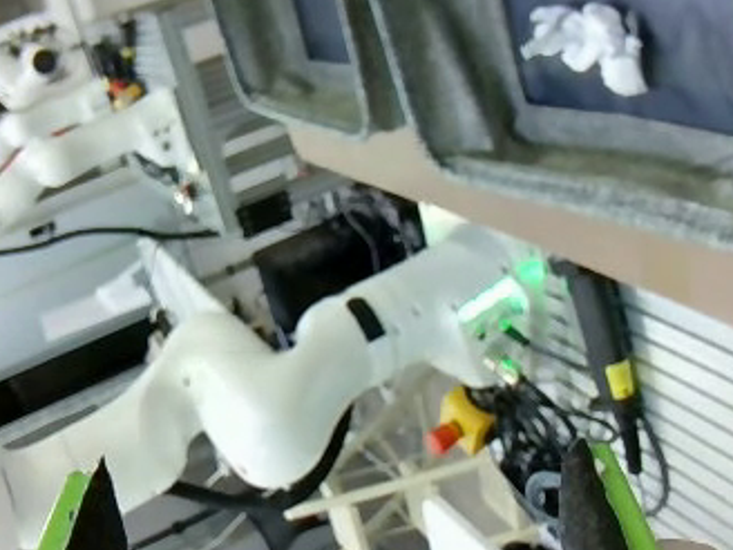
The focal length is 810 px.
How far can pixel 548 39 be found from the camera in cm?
46.8

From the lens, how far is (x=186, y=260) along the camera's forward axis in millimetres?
2970

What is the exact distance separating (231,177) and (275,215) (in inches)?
6.34

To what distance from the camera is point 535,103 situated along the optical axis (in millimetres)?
552

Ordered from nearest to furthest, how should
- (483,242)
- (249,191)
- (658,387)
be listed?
(658,387)
(483,242)
(249,191)

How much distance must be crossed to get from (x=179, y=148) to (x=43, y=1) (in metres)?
4.398

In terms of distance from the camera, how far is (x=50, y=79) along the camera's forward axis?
5.998ft

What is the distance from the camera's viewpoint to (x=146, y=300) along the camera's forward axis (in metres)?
2.948

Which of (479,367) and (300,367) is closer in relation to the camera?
(300,367)

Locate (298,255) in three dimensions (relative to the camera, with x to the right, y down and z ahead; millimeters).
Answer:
(-259, -72, 3130)

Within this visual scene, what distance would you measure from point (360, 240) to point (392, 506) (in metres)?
1.019

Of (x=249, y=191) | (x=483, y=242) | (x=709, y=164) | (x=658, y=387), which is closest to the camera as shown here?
(x=709, y=164)

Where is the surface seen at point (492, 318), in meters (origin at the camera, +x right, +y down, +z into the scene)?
(0.144, 0.050, 0.928)

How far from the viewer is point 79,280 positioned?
297.9cm

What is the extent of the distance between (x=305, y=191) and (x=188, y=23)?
1.859 ft

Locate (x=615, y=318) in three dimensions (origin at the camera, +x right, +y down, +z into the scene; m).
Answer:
(0.253, 0.044, 0.805)

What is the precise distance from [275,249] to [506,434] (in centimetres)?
208.4

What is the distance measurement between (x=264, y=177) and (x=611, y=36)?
1.855m

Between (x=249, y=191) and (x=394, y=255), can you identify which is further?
(x=394, y=255)

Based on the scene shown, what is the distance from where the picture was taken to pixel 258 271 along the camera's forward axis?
10.224ft

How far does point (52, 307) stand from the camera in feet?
9.761

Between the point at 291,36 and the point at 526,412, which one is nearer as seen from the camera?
the point at 291,36

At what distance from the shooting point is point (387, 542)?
2.923 meters
